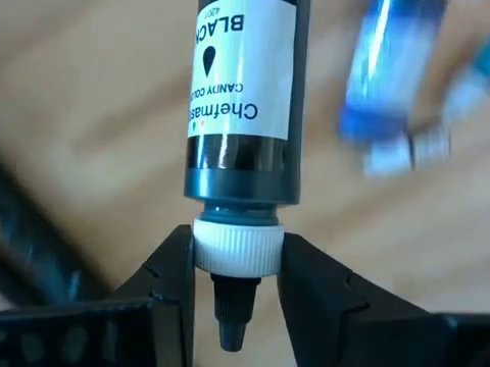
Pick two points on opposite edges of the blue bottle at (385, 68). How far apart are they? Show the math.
Physical size ≈ 3.6 cm
Endpoints: (353, 58), (422, 79)
Apparent size = √((422 − 353)² + (79 − 58)²) = 72 px
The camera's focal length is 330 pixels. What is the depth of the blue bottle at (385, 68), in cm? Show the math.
Depth = focal length × physical size / apparent size = 330 × 3.6 / 72 = 16.5 cm
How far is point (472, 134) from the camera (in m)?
0.209
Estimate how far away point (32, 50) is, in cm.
18.4
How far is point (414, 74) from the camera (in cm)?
16.5
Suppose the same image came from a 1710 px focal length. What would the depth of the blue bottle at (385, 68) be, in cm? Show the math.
Depth = focal length × physical size / apparent size = 1710 × 3.6 / 72 = 85.5 cm
